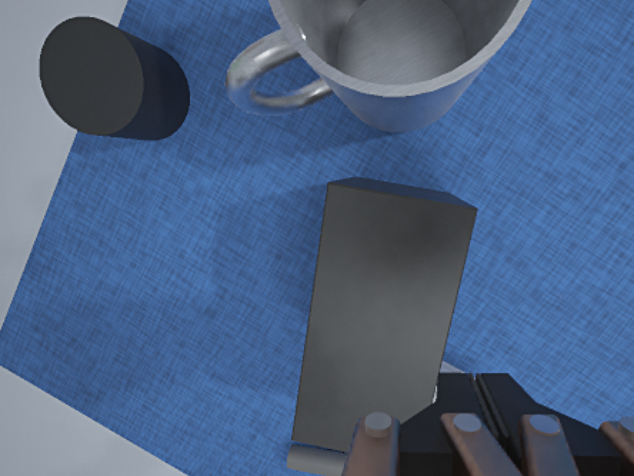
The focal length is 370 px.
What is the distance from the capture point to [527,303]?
213 millimetres

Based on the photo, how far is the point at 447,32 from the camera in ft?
0.636

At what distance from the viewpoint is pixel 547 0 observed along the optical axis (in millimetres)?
183

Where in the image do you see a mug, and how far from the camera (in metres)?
[389,3], 0.198 metres

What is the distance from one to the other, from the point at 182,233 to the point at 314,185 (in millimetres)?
93

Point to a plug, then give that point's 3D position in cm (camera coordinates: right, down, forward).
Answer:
[316,460], at (0.1, 15.1, 25.1)

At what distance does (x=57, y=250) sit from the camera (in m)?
0.278

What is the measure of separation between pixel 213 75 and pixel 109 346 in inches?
7.82

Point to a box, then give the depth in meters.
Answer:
(379,305), 0.141 meters

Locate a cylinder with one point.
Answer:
[112,82]

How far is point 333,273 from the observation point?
0.143 m

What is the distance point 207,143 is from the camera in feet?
0.787

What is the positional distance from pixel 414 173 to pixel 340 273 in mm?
101

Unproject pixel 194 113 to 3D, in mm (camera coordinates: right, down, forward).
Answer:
(-71, -74, 238)

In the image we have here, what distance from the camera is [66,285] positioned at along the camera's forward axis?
0.282m

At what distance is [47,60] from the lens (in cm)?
20.7

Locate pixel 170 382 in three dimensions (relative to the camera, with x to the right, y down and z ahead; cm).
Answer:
(-10.1, 10.3, 27.9)
